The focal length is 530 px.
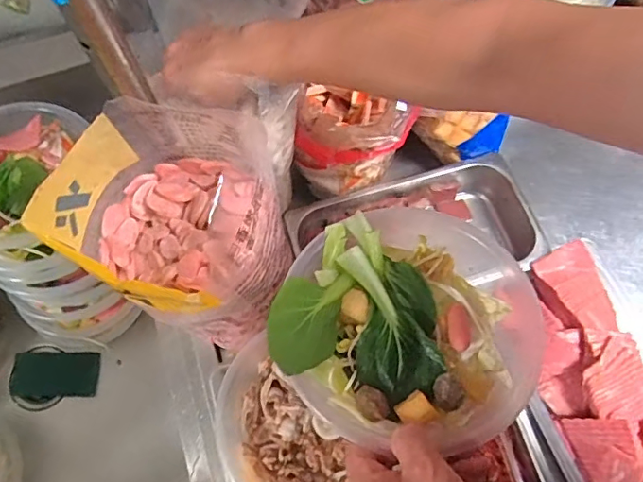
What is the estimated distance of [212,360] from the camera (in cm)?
67.6

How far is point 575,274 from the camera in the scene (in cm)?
68.9

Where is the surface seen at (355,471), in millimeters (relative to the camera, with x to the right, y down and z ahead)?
(25, 171, 395)

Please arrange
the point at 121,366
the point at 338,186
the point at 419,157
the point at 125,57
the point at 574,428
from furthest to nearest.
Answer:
the point at 121,366
the point at 419,157
the point at 338,186
the point at 574,428
the point at 125,57

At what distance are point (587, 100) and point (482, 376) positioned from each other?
0.25 metres

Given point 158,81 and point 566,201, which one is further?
point 566,201

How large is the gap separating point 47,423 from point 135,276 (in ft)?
1.74

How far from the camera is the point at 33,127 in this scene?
0.71m

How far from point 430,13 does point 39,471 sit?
2.989 feet

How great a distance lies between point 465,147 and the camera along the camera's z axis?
754mm

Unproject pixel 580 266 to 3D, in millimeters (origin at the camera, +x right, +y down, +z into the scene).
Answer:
(327, 33, 691)

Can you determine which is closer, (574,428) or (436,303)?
(436,303)

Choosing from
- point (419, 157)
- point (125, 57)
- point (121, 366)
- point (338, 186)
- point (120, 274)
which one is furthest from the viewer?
point (121, 366)

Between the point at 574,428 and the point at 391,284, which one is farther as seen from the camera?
the point at 574,428

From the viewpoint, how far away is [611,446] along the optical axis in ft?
1.96

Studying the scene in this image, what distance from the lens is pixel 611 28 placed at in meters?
0.34

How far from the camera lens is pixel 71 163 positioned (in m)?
0.47

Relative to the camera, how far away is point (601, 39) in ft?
1.11

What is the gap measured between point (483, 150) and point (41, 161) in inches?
24.09

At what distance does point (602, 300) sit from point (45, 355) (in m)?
0.90

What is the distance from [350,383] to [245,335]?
19.1 cm

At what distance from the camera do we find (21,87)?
2.295 feet

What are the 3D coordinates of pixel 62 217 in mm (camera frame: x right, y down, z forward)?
(-242, -22, 481)
